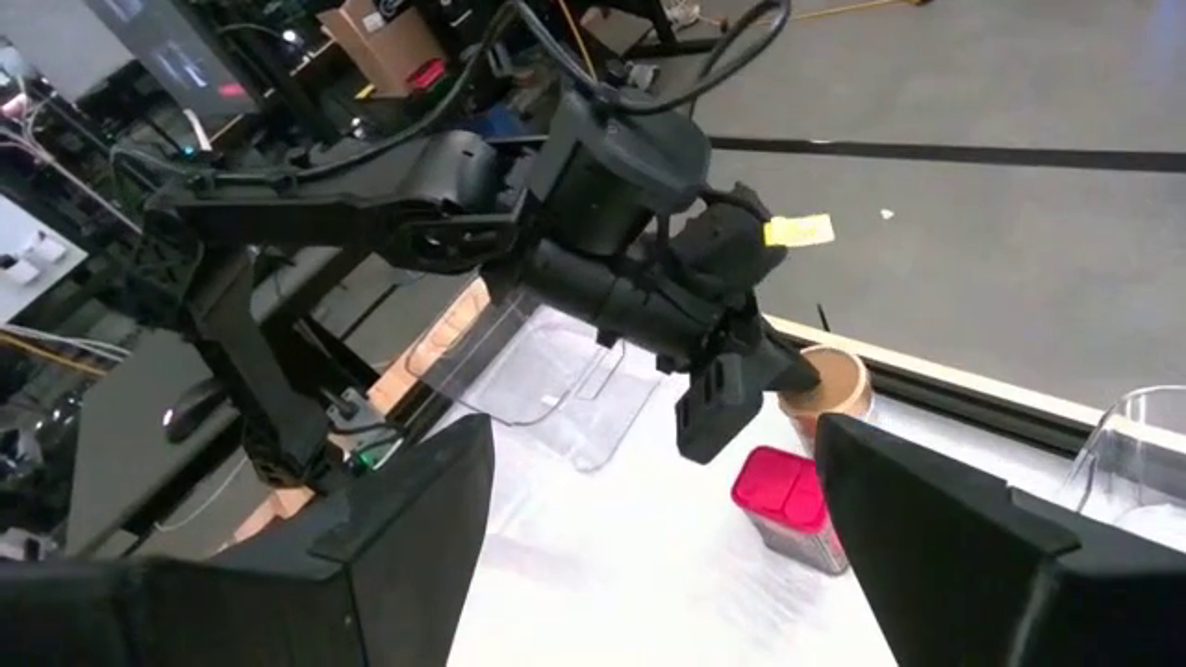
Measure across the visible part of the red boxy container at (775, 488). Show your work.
Actual span ≈ 8.6 cm
Edge pixels: (762, 448), (800, 560)
Span in the image = sqrt((800 - 762)^2 + (560 - 448)^2) = 118 px
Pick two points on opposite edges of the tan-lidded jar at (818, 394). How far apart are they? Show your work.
Actual span ≈ 5.9 cm
Edge pixels: (787, 415), (863, 366)
Span in the image = sqrt((863 - 787)^2 + (415 - 366)^2) = 90 px
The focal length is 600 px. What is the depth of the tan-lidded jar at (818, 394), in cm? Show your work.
Distance = focal length * actual span / span in the image = 600 * 5.9 / 90 = 39.3 cm
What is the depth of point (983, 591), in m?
0.066
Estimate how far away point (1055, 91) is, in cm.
185.1
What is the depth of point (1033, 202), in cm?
163.6
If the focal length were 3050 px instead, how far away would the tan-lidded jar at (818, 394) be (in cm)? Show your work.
Distance = focal length * actual span / span in the image = 3050 * 5.9 / 90 = 199.9 cm
